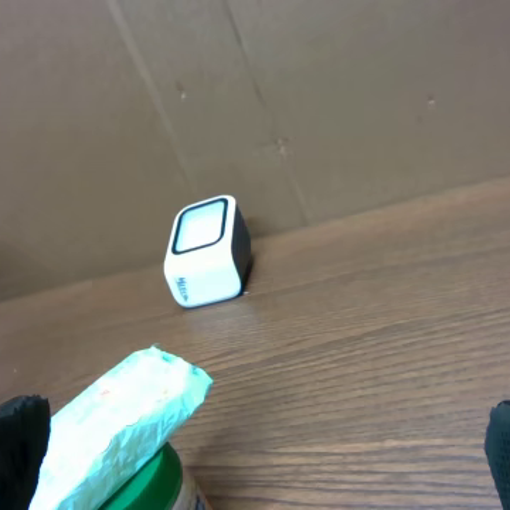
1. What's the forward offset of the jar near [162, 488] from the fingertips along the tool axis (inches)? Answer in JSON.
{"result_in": 3.5}
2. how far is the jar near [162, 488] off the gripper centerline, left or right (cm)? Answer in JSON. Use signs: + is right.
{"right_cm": -5.5}
